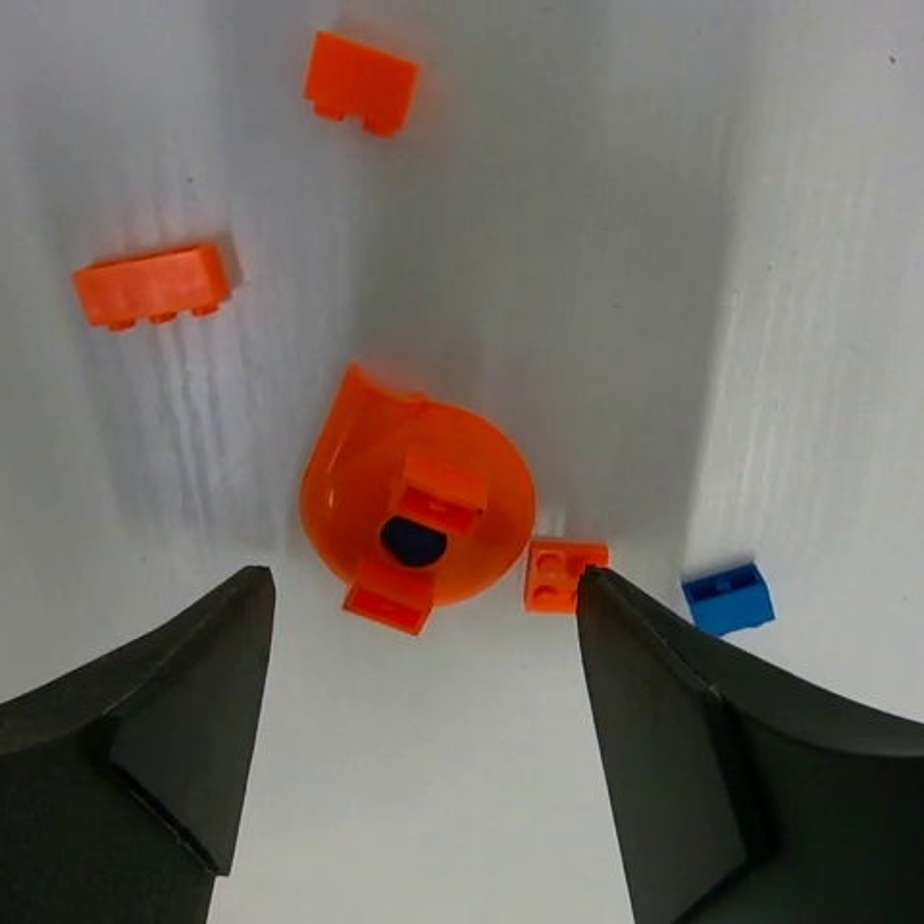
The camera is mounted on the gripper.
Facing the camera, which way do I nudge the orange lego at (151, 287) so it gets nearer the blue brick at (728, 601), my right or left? Left
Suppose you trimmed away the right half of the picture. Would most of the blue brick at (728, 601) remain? No
